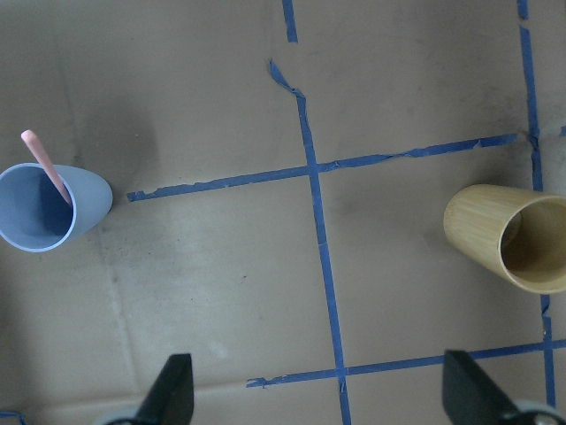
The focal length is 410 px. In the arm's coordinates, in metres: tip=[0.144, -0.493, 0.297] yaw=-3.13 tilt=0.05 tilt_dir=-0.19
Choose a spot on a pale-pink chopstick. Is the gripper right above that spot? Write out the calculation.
Pale-pink chopstick: pixel (30, 139)
Spot straight below the gripper: (309, 241)
Offset right in the picture ~ -0.207 m
Offset up in the picture ~ 0.104 m
Picture right, in the arm's axes = (cos(yaw), sin(yaw)) = (cos(-3.13), sin(-3.13)) = (-1.000, -0.012)
Picture up, in the arm's axes = (-sin(yaw), cos(yaw)) = (0.012, -1.000)
Move = offset right * picture right + offset up * picture up = -0.207 * (-1.000, -0.012) + 0.104 * (0.012, -1.000) = (0.208, -0.102) m
Goal = tip + move = (0.144, -0.493) + (0.208, -0.102) = (0.352, -0.595) m
Distance to move = sqrt(0.208**2 + (-0.102)**2) = 0.232 m
Lined up (within 0.02 m)? 0.232 >= 0.02, so no
